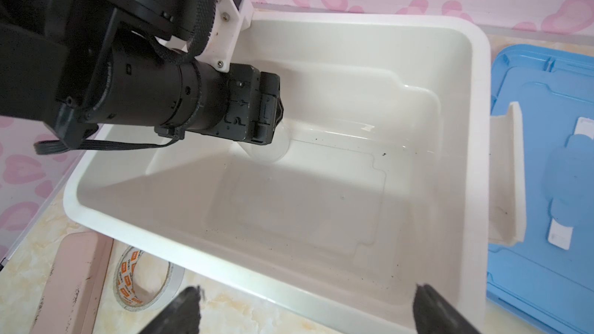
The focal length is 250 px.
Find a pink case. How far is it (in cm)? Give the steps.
Pixel: (62, 301)
Endpoints: (42, 298), (96, 317)
Apparent span = √((96 - 42)² + (317 - 298)²) = 57 px
Real span ≈ 7.6 cm
Distance from the camera = focal length · real span / apparent span = 250 · 7.6 / 57 = 33.3 cm
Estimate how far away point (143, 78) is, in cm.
14.8
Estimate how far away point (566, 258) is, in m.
0.263
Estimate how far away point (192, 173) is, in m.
0.340
